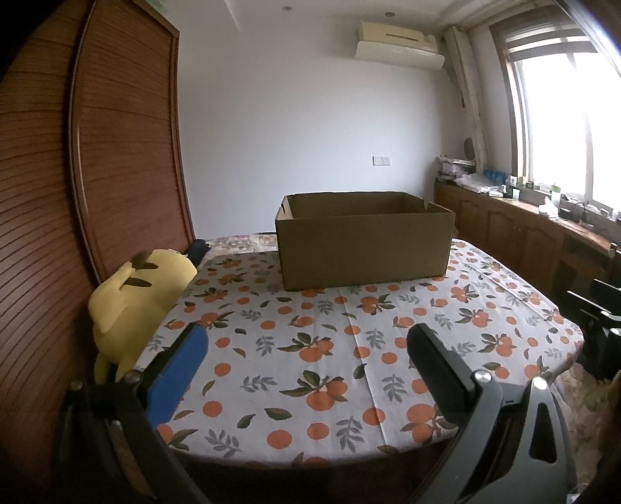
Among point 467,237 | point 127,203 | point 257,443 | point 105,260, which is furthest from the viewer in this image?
point 467,237

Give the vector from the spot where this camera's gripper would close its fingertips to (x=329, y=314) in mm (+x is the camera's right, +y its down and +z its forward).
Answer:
(32, 47, 207)

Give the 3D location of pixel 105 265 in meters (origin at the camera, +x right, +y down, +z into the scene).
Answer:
(-0.637, 0.025, 0.550)

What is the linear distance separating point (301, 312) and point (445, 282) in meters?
0.270

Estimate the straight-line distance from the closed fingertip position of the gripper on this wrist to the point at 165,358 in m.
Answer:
0.079

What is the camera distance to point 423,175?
211.8cm

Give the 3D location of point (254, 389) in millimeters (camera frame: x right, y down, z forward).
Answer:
(-56, 139, 219)

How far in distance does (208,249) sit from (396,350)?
3.695 ft

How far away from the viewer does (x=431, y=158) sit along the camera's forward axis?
6.720 ft

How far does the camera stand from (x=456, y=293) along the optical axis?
0.350 m

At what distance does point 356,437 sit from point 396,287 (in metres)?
0.277

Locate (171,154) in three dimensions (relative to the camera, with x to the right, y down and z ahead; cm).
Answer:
(-70.4, -53.1, 100.4)

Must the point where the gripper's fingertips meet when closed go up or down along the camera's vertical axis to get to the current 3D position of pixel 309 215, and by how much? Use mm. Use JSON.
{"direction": "up", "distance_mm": 139}

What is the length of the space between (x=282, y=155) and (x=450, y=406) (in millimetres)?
2199

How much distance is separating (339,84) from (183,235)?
184.7 cm

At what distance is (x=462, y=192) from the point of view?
1697 millimetres

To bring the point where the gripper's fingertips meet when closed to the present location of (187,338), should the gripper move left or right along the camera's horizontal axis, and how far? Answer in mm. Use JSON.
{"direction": "left", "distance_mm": 52}

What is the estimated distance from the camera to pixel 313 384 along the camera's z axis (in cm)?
22.5

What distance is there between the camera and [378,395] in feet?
0.663

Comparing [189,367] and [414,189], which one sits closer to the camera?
[189,367]

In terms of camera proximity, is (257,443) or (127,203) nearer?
(257,443)

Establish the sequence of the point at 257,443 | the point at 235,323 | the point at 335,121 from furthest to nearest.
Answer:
1. the point at 335,121
2. the point at 235,323
3. the point at 257,443

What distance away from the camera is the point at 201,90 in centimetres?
168.3

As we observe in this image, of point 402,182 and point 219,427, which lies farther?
point 402,182

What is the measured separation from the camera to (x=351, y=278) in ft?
1.312

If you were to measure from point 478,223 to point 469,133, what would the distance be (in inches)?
45.87

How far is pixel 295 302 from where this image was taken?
1.215ft
